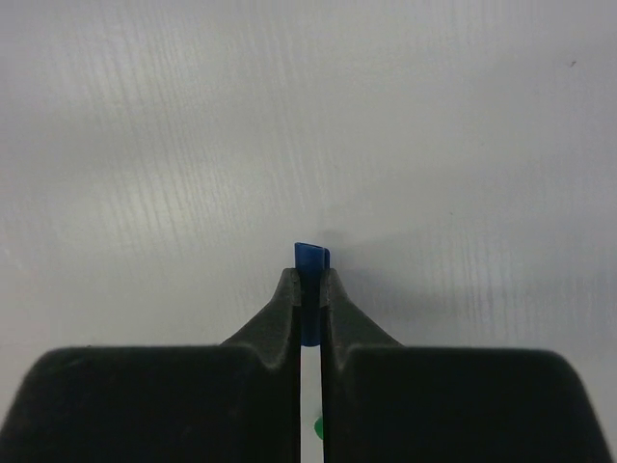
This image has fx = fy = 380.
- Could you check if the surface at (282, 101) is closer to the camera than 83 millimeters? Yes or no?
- No.
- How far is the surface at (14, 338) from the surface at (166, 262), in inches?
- Approx. 3.6 inches.
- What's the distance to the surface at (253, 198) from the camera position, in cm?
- Approx. 15.9 centimeters.
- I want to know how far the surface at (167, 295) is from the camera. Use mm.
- Approx. 171 millimeters.
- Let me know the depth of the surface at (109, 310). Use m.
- Approx. 0.175 meters.
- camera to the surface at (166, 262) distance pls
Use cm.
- Approx. 16.8 centimeters.
